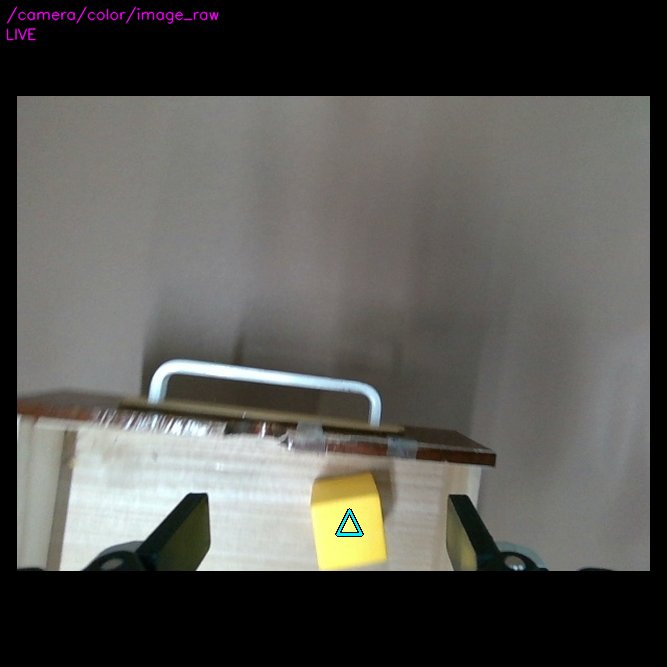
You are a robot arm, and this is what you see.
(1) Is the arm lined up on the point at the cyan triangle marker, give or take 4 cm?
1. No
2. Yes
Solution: 1. No
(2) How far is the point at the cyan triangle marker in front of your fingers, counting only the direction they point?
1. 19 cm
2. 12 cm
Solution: 2. 12 cm
